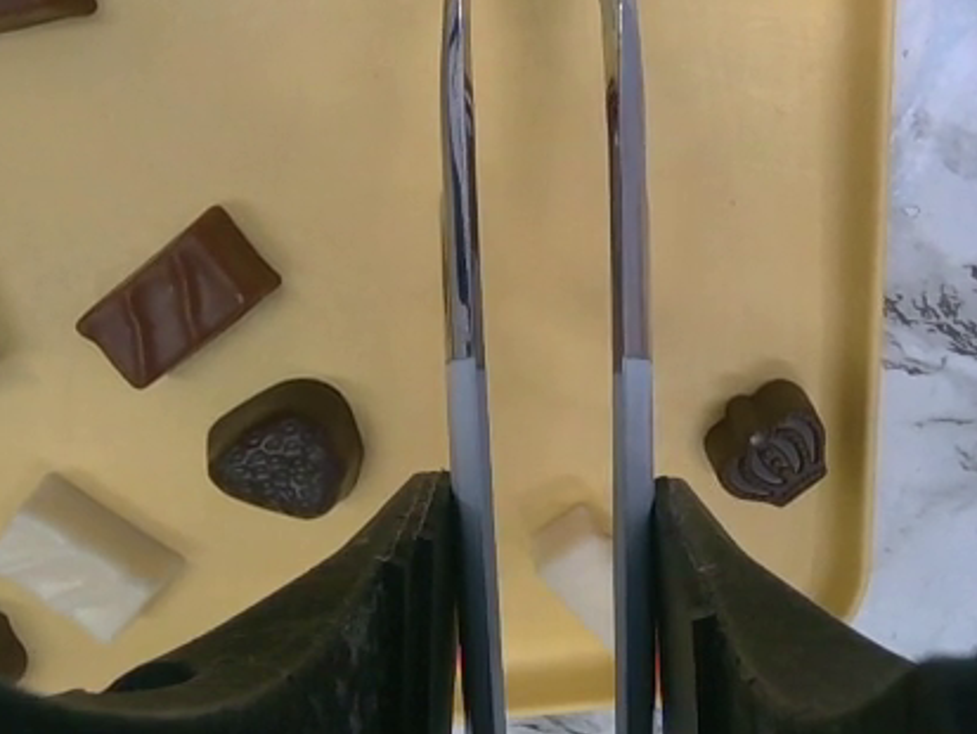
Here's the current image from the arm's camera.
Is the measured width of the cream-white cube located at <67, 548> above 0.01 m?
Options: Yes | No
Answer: Yes
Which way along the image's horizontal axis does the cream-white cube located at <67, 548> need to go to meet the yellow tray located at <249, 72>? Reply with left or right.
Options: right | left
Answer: right
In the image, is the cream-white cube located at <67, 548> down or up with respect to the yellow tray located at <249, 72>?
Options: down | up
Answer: down
